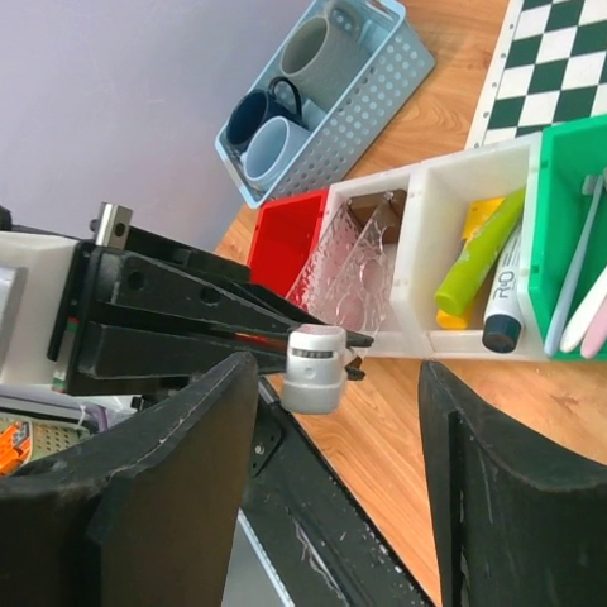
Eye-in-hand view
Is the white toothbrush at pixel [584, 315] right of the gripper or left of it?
The white toothbrush at pixel [584, 315]? right.
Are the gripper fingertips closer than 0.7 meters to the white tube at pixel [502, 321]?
yes
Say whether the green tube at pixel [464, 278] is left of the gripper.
no
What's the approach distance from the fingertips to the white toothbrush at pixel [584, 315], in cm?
Around 16.4 centimeters forward.
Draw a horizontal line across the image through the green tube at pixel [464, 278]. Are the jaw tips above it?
No.
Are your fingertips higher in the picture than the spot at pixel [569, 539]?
Yes.
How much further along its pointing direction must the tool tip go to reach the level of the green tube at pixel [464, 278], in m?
0.221 meters in the pointing direction.
